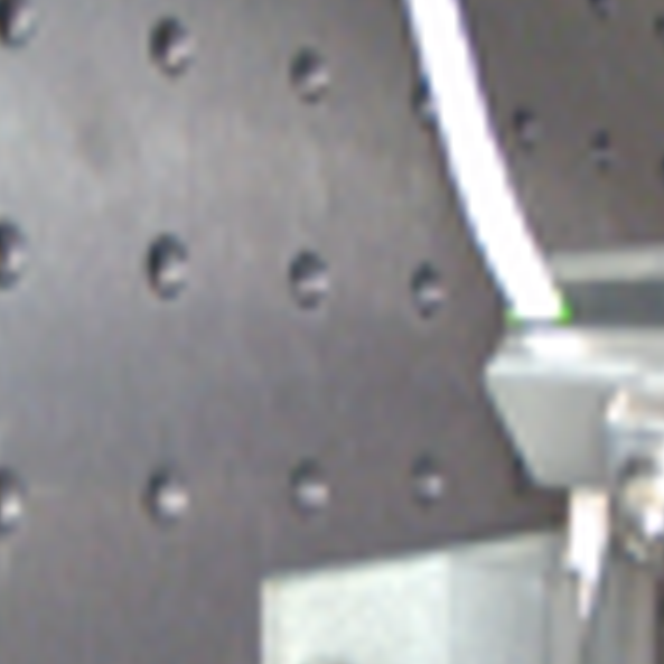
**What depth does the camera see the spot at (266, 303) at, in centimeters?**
Approx. 15.0 centimeters

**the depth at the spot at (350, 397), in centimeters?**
Approx. 15.8 centimeters

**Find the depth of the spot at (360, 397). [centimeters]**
Approx. 16.0 centimeters

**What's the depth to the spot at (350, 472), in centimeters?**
Approx. 15.8 centimeters

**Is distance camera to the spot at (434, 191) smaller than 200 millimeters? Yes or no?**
Yes

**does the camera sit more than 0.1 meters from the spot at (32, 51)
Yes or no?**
Yes

